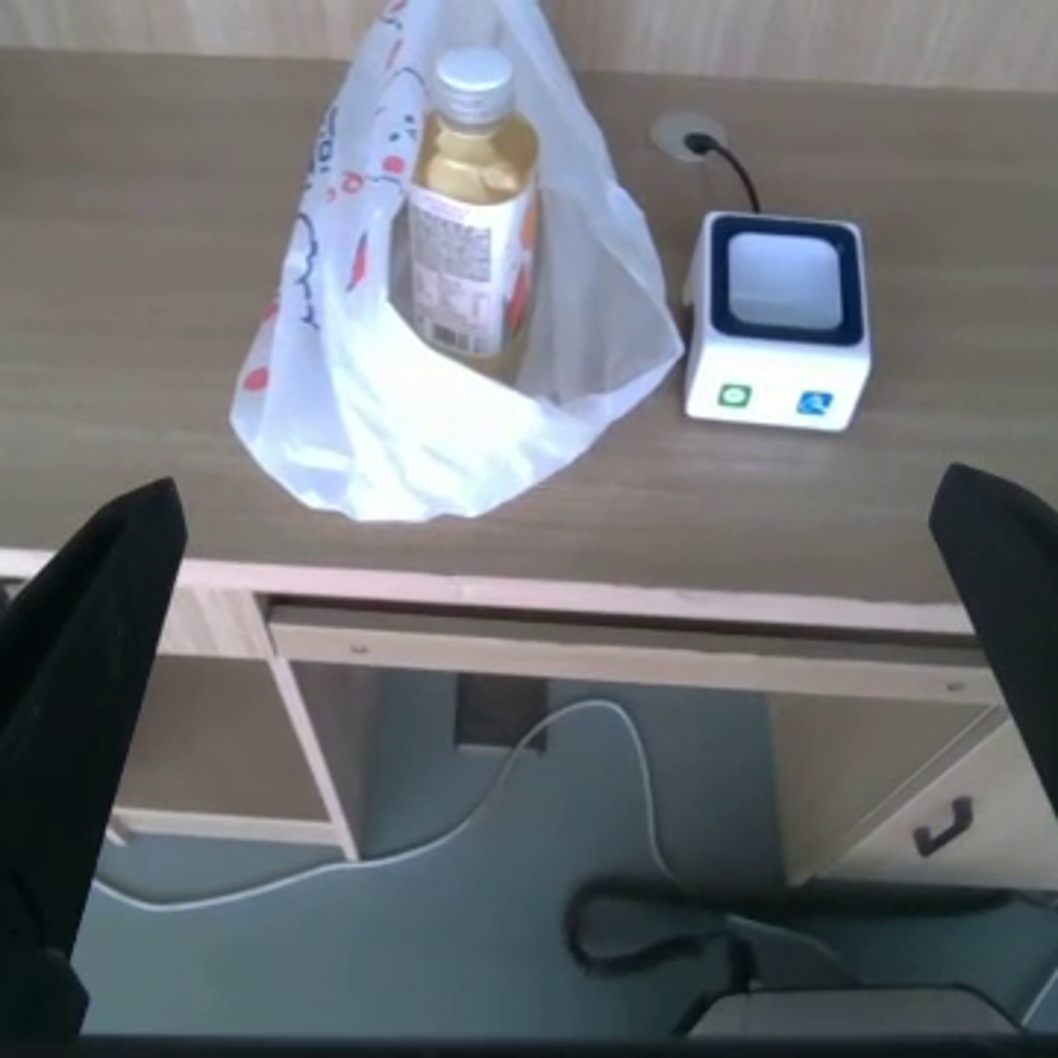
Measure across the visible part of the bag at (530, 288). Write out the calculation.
Actual size ~ 21.9 cm
Edges: (298, 214), (678, 336)
Size in the image = sqrt((678 - 298)**2 + (336 - 214)**2) = 399 px
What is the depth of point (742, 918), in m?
1.09
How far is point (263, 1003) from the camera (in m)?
1.05
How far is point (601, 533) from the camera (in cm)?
53.0
